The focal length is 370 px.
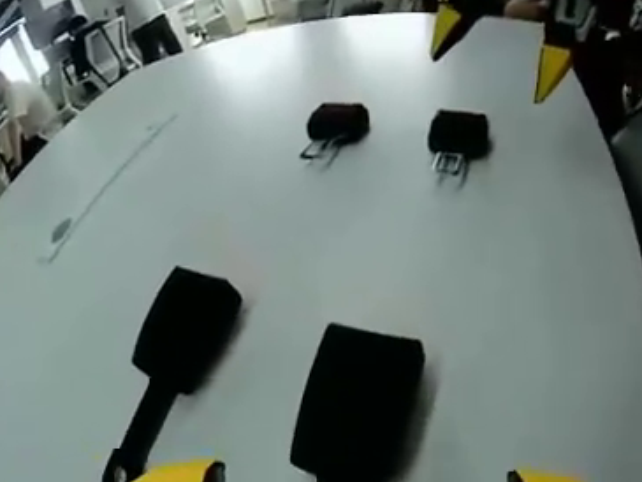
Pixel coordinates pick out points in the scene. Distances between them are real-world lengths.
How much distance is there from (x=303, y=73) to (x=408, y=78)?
15.6 cm

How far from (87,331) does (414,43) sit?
55.8 cm

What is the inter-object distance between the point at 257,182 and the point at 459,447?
0.860ft

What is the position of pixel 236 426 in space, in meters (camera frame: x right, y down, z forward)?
(-0.049, 0.099, 0.182)

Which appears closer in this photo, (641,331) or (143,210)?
(641,331)

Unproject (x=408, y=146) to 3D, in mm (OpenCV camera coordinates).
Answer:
(75, -84, 314)

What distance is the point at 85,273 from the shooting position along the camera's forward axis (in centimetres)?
30.9

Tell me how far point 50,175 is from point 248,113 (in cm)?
41.9

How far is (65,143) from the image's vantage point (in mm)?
635

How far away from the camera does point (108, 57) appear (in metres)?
2.588

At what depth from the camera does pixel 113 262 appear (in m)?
0.306

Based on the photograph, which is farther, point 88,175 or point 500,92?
point 88,175

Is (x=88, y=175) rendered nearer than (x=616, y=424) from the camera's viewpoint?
No

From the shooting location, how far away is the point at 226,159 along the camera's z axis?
0.369m

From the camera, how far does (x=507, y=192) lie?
0.252m

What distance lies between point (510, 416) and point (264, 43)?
0.737 meters

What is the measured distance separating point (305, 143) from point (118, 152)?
31.2 cm

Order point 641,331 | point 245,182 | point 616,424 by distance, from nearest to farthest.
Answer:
1. point 616,424
2. point 641,331
3. point 245,182

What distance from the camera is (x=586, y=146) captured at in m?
0.274

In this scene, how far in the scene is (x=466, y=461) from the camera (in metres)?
0.143

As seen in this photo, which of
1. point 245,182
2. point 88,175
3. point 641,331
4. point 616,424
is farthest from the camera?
point 88,175

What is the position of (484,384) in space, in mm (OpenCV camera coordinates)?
(83, 72, 167)

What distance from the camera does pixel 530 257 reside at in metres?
0.211
